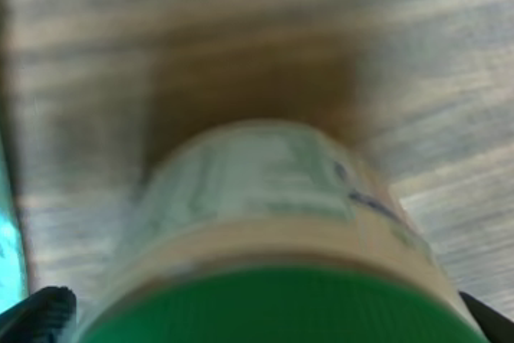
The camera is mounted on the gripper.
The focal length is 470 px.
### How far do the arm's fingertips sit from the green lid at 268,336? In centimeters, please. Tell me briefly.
My estimate: 4.5cm.

